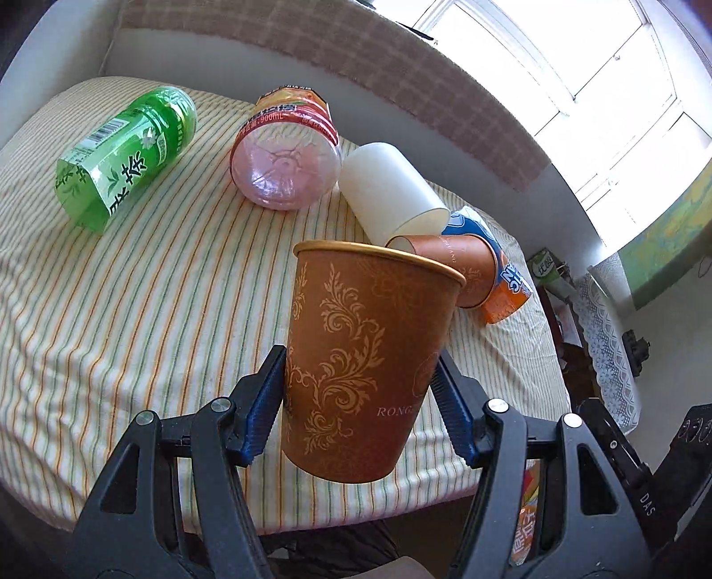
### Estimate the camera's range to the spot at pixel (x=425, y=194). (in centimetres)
20.7 centimetres.

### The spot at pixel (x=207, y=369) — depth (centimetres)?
Somewhere near 12.6 centimetres.

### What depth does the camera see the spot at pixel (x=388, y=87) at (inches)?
It's 14.4 inches away.

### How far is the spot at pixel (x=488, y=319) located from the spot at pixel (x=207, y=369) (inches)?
approx 10.7 inches

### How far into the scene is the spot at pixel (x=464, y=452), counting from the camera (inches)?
It's about 2.6 inches away.

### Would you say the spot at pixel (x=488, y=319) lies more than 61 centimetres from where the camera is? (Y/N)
N.

